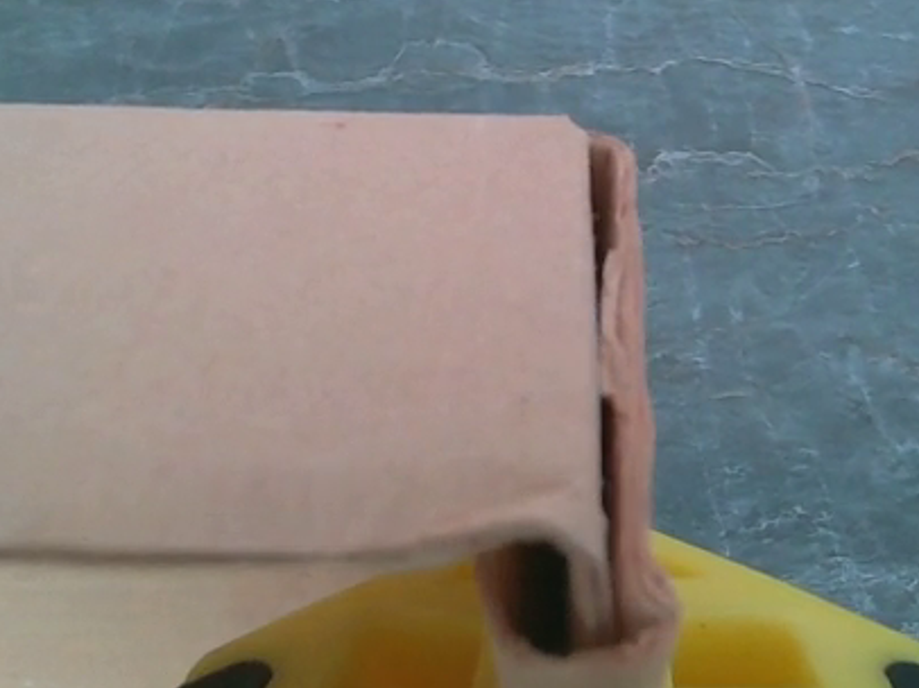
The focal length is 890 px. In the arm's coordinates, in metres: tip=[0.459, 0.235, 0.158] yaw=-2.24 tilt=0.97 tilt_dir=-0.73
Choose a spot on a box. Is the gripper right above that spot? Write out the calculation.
Box: pixel (204, 297)
Spot straight below the gripper: (578, 565)
Gap right in the picture ≈ -0.033 m
Gap up in the picture ≈ 0.016 m
Picture right, in the arm's axes = (cos(yaw), sin(yaw)) = (cos(-2.24), sin(-2.24)) = (-0.620, -0.784)
Picture up, in the arm's axes = (-sin(yaw), cos(yaw)) = (0.784, -0.620)
Move = gap right × picture right + gap up × picture up = -0.033 × (-0.620, -0.784) + 0.016 × (0.784, -0.620) = (0.033, 0.016) m
Target = tip + move = (0.459, 0.235) + (0.033, 0.016) = (0.492, 0.251) m
Length of the move = √(0.033² + 0.016²) = 0.037 m
Lined up (within 0.02 m)? 0.037 ≥ 0.02, so no
